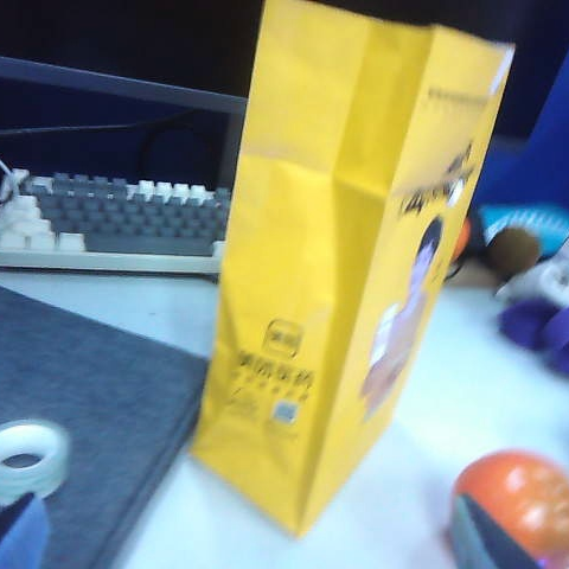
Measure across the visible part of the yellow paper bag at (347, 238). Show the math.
Physical size ≈ 28.4 cm
Edge pixels: (291, 531), (389, 23)
Apparent size = √((389 - 291)² + (531 - 23)²) = 517 px
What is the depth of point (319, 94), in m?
0.244
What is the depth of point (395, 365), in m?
0.356
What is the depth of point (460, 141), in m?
0.278
